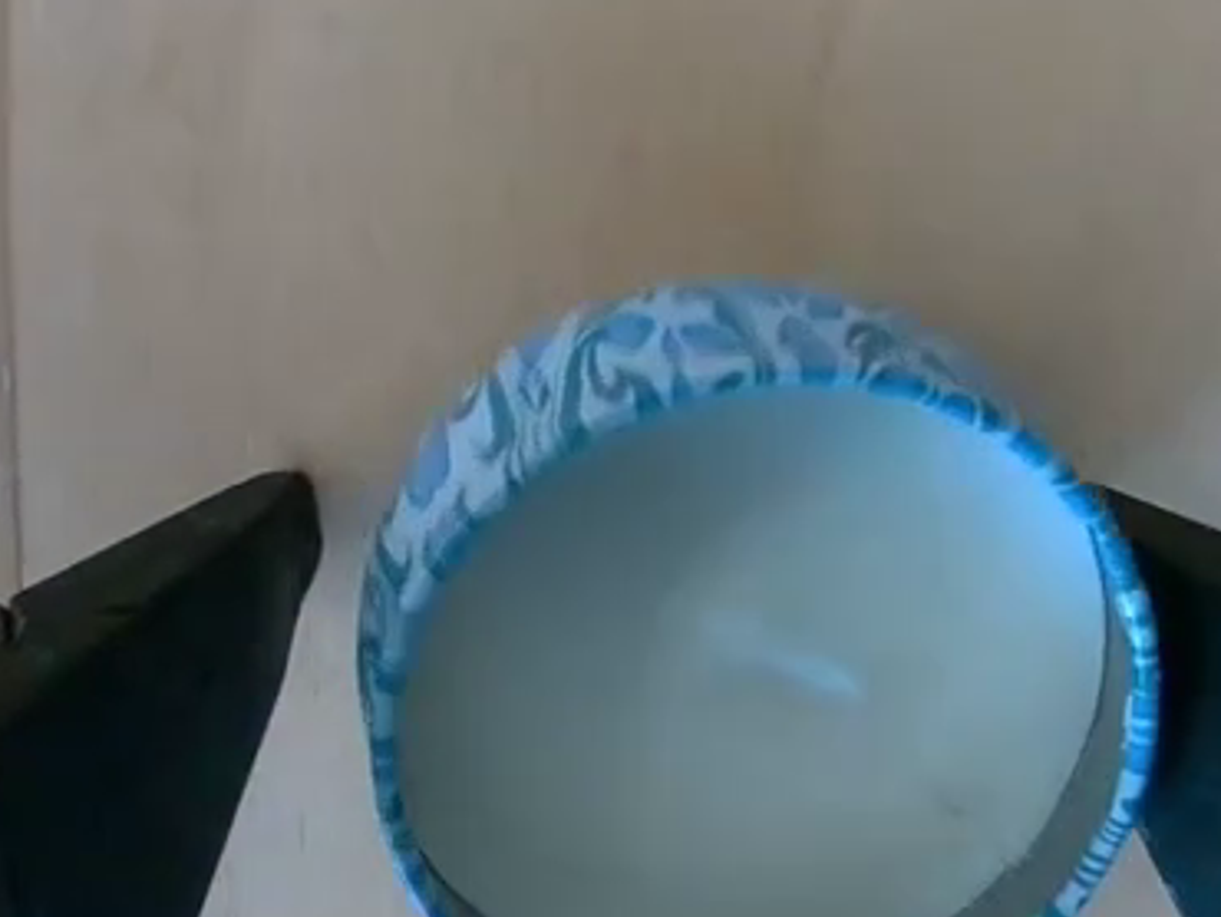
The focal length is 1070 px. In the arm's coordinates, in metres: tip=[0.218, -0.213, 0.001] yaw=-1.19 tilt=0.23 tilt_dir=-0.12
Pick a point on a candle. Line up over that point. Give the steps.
Candle: pixel (767, 654)
Spot straight below the gripper: (656, 536)
Offset right in the image ≈ 0.005 m
Offset up in the image ≈ -0.002 m
Image right, in the arm's axes = (cos(yaw), sin(yaw)) = (cos(-1.19), sin(-1.19)) = (0.372, -0.928)
Image up, in the arm's axes = (-sin(yaw), cos(yaw)) = (0.928, 0.372)
Move = offset right × image right + offset up × image up = 0.005 × (0.372, -0.928) + (-0.002) × (0.928, 0.372) = (0.000, -0.005) m
New position = tip + move = (0.218, -0.213) + (0.000, -0.005) = (0.218, -0.218) m
Length of the move = √(0.000² + (-0.005)²) = 0.005 m
Lined up before moving (within 0.02 m)? 0.005 < 0.02, so yes
